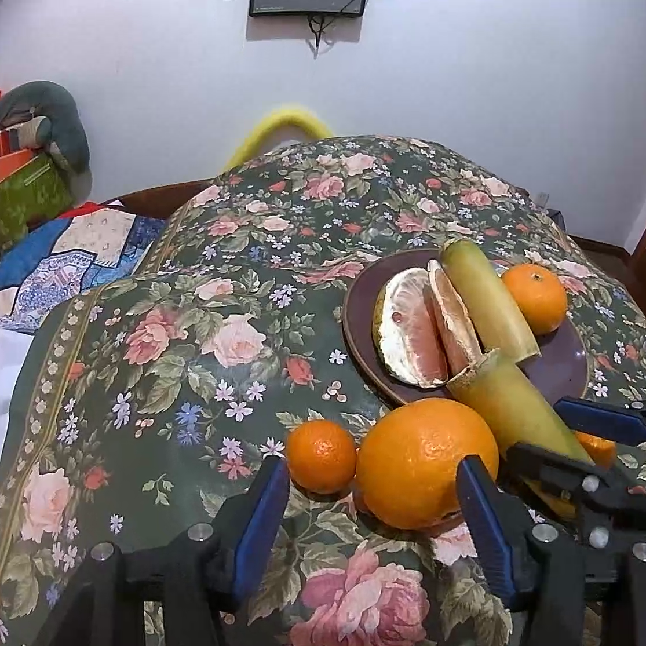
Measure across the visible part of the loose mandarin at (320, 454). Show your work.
Actual span ≈ 3.7 cm
Opposite edges: (320, 419), (320, 495)
Span in pixels = 495 - 419 = 76 px
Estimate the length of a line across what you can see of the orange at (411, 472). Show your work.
Actual span ≈ 6.5 cm
Opposite edges: (368, 511), (478, 413)
Span in pixels = sqrt((478 - 368)^2 + (511 - 413)^2) = 147 px
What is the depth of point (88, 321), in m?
0.243
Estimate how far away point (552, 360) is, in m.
0.260
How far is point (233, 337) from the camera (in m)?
0.225
